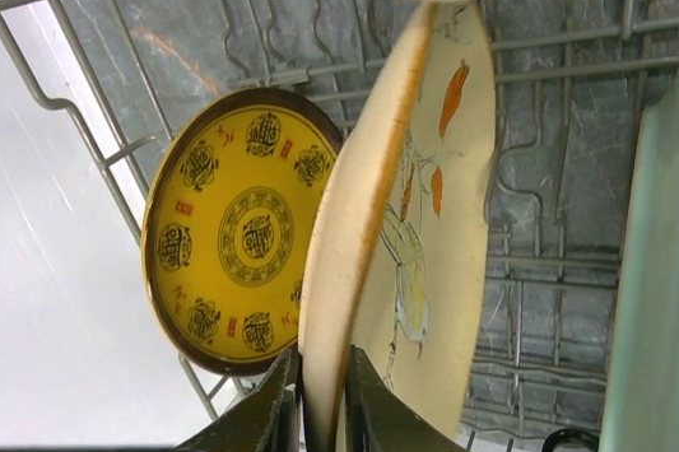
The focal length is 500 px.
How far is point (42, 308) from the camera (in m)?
0.38
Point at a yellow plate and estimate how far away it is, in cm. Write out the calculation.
Position in the image: (238, 183)
Edges: (200, 364), (263, 88)
Apparent size = sqrt((263 - 200)^2 + (364 - 88)^2) = 283 px
Physical size: about 13.9 cm
Distance = focal length * physical size / apparent size = 500 * 13.9 / 283 = 24.6 cm
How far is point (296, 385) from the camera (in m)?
0.11
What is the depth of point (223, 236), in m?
0.26
